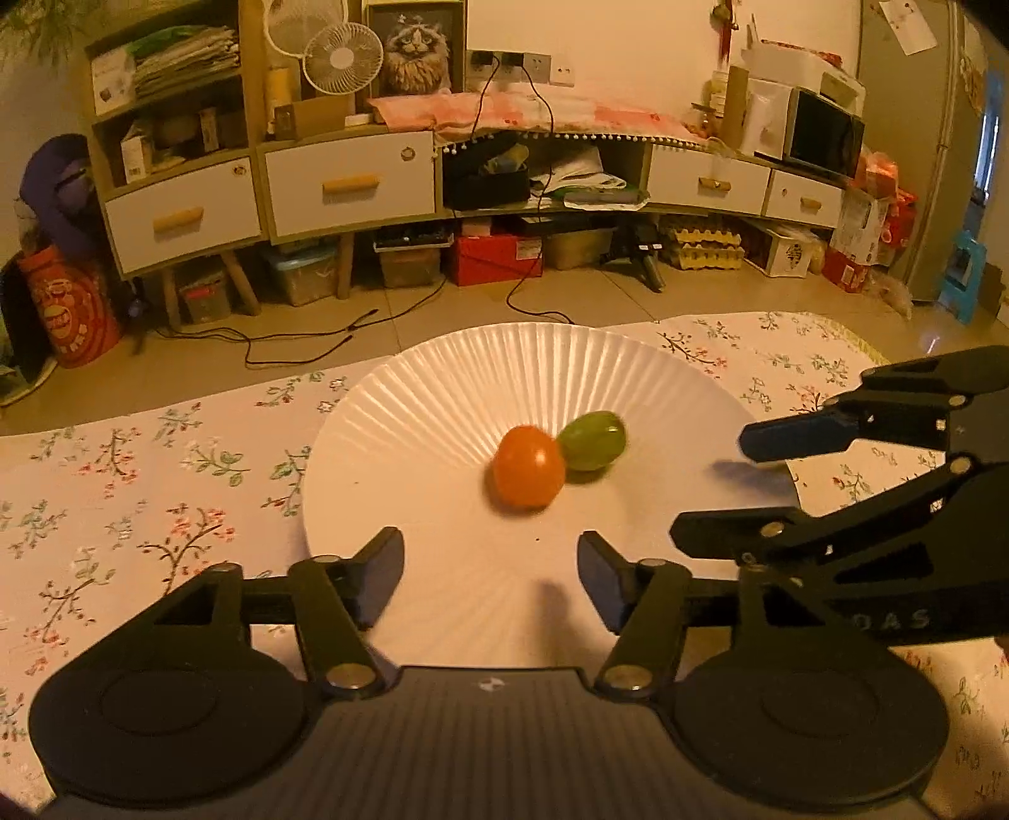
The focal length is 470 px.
The floral cloth at (113, 511) is where the orange fruit at (527, 468) has to end up. Which way does it move, left or right?
A. left
B. right
A

Compared to the green fruit at (593, 439), is the white plate at (489, 590) down or up on screen?
A. up
B. down
B

Which way, left or right, should the floral cloth at (113, 511) be dragged across the image to reach the white plate at (489, 590)?
A. left
B. right
B

Is the orange fruit at (527, 468) narrow enough to fit between fingers with a 65 mm opening?
A. No
B. Yes
B

Suppose the fingers open to 51 mm. Is the green fruit at (593, 439) narrow enough to slip between them?
A. Yes
B. No
A

